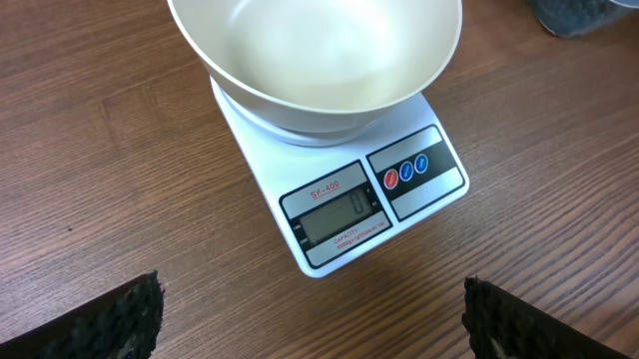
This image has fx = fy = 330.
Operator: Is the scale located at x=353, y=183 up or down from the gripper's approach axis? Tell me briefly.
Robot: It's down in the gripper's frame.
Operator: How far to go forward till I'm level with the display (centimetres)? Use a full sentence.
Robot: Depth-wise, along the approach, the display lies in front of the fingers by 13.0 cm.
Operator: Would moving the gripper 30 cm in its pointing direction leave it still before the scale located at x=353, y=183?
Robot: No
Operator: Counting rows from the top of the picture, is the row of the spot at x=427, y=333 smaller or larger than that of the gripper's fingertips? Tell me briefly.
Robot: The row number is larger for the spot at x=427, y=333.
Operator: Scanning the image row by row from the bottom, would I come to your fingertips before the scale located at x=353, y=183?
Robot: Yes.
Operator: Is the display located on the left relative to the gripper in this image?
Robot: No
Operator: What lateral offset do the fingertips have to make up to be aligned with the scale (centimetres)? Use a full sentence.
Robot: The lateral shift required before the jaws line up with the scale is 2.5 cm to the right.
